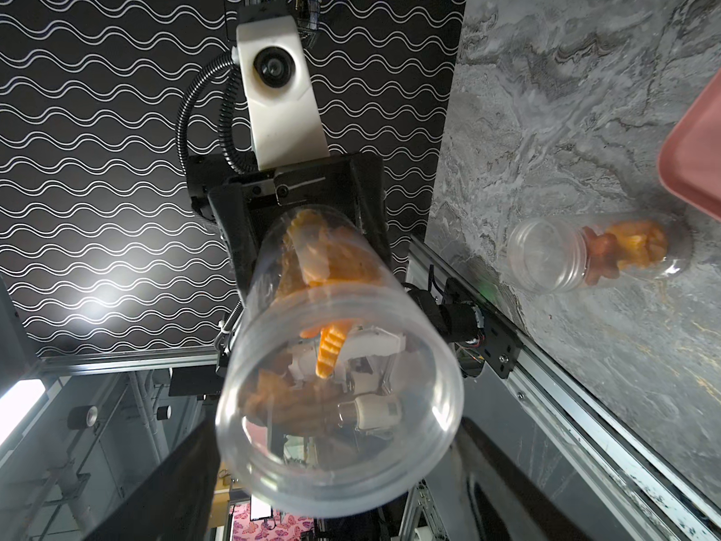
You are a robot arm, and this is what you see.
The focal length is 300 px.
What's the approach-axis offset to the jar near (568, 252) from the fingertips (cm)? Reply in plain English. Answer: Counting only the direction the gripper points, the jar near (568, 252) is ahead of the jaw tips by 15.2 centimeters.
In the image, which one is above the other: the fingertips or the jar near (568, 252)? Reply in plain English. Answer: In the image, the jar near (568, 252) is above the fingertips.
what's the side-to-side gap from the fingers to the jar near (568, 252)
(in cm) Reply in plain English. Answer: The left/right gap between the gripper fingers and the jar near (568, 252) measures 17.8 centimeters right.
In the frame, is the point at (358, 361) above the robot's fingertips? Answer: Yes.
